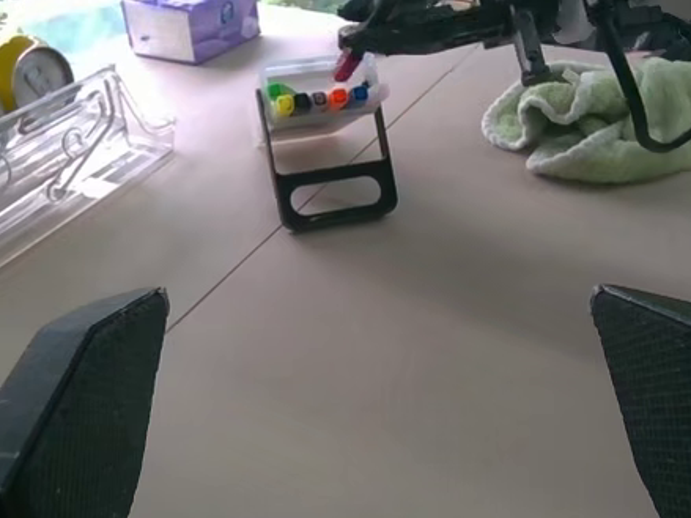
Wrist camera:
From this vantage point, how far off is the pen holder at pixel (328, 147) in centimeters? 46 centimetres
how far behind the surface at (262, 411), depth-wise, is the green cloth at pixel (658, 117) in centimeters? 17 centimetres
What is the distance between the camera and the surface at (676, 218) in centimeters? 42 centimetres
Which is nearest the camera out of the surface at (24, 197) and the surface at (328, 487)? the surface at (328, 487)
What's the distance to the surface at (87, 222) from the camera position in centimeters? 41 centimetres
